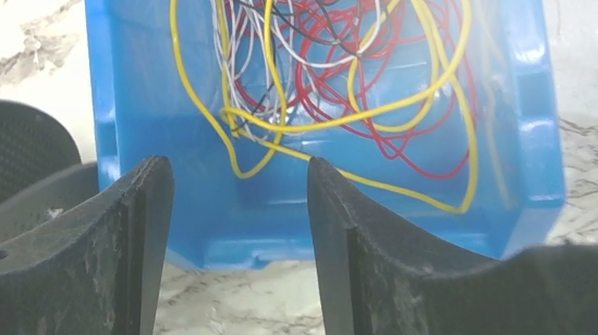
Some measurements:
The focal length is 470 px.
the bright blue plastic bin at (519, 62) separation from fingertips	8.8 centimetres
